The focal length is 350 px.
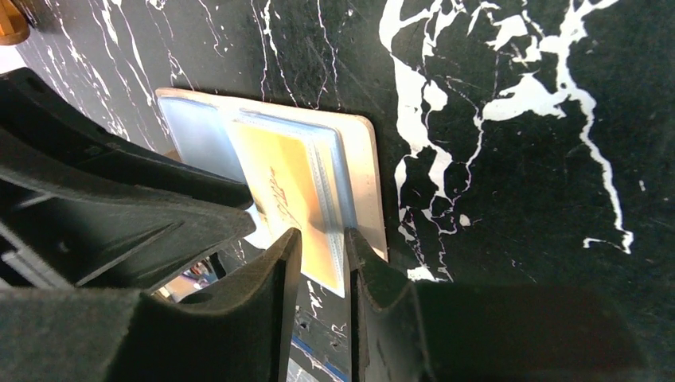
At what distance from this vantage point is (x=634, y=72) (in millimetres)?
69

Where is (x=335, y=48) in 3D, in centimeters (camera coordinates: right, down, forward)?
(-0.1, -4.8, 11.4)

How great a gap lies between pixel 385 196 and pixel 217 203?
9.8 cm

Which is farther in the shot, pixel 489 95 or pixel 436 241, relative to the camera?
pixel 436 241

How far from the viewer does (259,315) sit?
0.259 ft

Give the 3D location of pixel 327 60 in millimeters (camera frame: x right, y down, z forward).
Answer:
(-4, -46, 118)

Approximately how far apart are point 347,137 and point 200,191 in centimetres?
9.9

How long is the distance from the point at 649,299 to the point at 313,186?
113 millimetres

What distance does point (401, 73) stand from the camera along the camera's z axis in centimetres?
10.3

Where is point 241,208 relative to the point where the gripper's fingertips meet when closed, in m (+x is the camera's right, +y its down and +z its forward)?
(-0.045, -0.010, 0.041)

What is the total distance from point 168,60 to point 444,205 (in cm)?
17.1

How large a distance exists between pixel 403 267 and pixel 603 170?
0.286 feet

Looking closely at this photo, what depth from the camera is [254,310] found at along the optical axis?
7.4 centimetres

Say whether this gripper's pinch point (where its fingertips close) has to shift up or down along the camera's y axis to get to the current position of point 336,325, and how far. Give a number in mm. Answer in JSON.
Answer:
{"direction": "down", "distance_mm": 73}

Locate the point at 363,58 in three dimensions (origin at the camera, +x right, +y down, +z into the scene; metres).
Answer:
(0.008, -0.043, 0.109)

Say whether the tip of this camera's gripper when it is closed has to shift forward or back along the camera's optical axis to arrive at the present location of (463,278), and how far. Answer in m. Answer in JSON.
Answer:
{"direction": "back", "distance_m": 0.018}

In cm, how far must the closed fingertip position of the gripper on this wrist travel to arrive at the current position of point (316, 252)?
2.8

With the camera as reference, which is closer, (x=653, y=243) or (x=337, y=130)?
(x=653, y=243)

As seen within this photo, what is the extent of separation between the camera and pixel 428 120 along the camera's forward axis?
10.5 centimetres

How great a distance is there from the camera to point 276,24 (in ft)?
0.410

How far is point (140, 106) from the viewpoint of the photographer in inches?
10.16

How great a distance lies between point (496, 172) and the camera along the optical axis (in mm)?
100

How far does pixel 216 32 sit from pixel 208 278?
312mm

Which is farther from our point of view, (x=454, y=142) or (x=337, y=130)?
(x=337, y=130)

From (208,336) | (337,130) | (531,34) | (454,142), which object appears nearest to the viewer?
(208,336)

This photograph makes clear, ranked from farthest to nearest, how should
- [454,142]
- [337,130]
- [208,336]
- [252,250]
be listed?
[252,250], [337,130], [454,142], [208,336]

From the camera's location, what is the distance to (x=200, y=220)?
0.541ft
